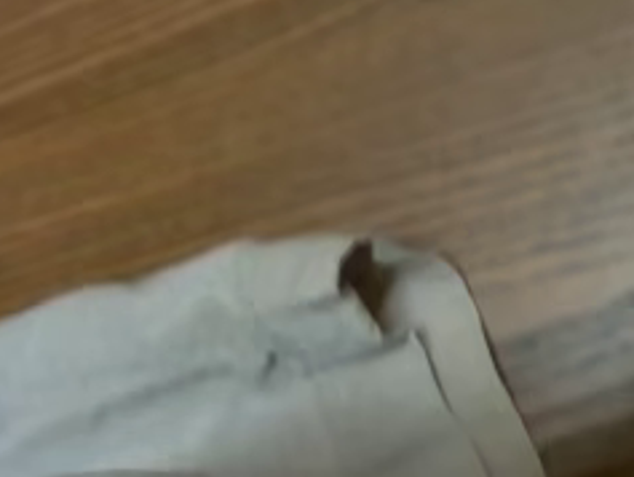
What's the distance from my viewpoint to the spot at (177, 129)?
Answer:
Maybe 24.7 cm.
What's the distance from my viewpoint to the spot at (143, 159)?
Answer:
Maybe 25.0 cm.
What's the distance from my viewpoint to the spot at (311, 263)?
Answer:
Maybe 22.1 cm.
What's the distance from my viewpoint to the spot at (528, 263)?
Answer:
Maybe 20.0 cm.
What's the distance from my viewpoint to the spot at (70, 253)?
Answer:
Maybe 25.4 cm.
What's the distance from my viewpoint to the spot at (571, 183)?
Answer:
Maybe 19.8 cm.
